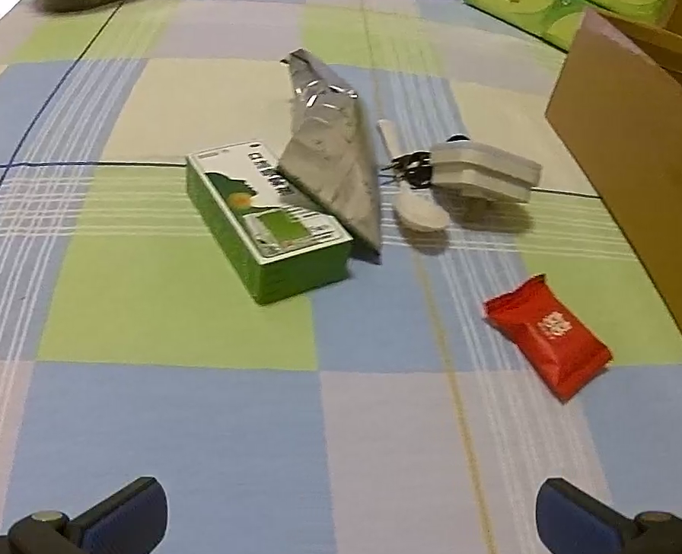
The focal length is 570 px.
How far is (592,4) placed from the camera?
614mm

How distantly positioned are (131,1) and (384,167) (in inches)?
16.28

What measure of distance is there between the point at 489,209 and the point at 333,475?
23.8cm

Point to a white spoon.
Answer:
(416,204)

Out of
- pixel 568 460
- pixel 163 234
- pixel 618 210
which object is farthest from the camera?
pixel 618 210

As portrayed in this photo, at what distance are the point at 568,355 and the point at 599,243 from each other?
0.482 feet

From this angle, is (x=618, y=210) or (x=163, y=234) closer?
(x=163, y=234)

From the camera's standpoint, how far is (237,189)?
1.066ft

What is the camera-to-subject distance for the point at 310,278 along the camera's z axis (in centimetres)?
31.0

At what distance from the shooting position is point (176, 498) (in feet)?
0.728

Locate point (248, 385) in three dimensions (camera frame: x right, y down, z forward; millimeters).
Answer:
(-45, 52, 268)

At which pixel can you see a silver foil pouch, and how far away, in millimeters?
(332, 152), 332 millimeters

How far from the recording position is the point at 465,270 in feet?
1.149

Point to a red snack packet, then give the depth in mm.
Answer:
(548, 335), 298 mm

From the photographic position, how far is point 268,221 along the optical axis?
30.9cm

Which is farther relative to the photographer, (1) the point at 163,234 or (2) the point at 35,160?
(2) the point at 35,160

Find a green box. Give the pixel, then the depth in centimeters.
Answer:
(268, 218), 31.1 centimeters

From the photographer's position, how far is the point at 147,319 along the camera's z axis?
0.286 metres

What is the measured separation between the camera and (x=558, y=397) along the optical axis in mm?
288

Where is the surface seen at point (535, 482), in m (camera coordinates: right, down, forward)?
(0.095, 0.098, 0.252)

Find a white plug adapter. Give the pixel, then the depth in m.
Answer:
(486, 169), 0.349 m

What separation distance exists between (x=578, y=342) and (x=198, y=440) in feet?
0.681
